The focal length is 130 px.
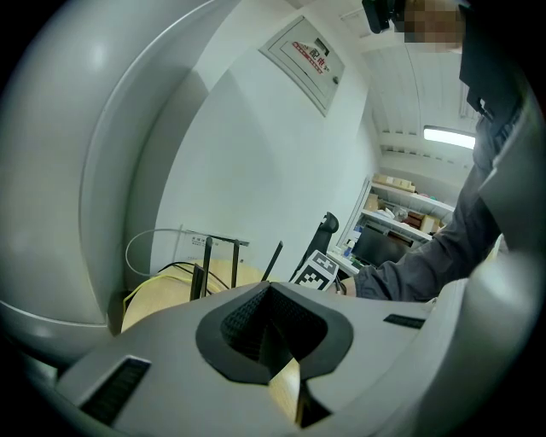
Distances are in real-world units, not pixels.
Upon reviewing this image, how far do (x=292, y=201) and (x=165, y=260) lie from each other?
0.660 meters

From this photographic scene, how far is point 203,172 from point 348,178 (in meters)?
1.555

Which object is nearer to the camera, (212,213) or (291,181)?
(212,213)

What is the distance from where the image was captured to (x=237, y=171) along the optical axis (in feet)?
1.574

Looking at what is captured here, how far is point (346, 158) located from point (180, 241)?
1.147 meters

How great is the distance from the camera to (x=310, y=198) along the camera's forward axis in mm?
763

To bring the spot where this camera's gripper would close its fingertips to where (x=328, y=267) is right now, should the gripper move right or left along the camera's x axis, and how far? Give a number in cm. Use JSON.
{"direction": "right", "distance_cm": 11.2}

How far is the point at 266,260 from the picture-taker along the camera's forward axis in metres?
0.746

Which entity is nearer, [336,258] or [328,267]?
[328,267]

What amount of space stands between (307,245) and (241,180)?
0.684 m

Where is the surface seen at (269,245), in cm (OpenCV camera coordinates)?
(-1.7, 15.6, 71.2)

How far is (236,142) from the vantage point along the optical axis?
43.5cm

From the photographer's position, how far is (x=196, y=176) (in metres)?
0.404

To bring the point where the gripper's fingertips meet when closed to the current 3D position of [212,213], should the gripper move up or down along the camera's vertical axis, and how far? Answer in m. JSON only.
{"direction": "up", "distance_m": 0.069}

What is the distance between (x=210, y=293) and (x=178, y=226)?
0.892 ft

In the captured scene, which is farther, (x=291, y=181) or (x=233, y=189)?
(x=291, y=181)

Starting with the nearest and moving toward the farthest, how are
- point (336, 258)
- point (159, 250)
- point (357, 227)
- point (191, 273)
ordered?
1. point (191, 273)
2. point (159, 250)
3. point (336, 258)
4. point (357, 227)

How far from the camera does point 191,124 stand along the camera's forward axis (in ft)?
1.082

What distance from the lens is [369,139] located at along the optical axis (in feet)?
4.809

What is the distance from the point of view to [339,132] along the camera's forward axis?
28.05 inches

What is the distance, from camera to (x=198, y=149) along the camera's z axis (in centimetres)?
37.5

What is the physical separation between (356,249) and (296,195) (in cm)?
129.2

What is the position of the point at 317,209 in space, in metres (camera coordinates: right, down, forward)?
(0.308, -0.055, 0.843)

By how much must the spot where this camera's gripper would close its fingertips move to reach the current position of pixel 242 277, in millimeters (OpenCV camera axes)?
(-124, 184, 365)

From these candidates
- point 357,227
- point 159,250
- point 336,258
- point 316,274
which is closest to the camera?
point 316,274

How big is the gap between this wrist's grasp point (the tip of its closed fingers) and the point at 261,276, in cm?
47.6

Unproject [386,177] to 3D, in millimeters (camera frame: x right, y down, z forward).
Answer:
(1622, -576, 1426)
